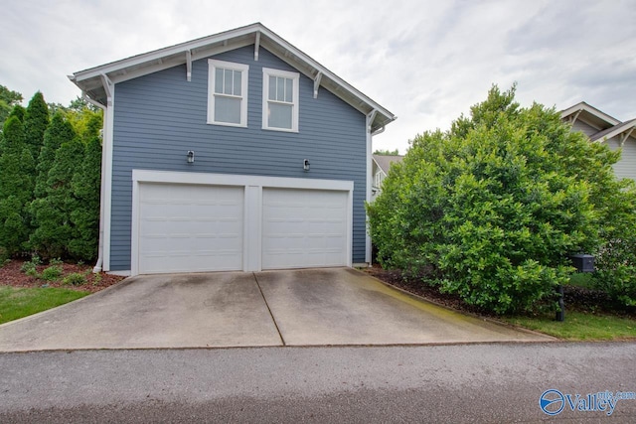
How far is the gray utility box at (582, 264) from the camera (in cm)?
428.5
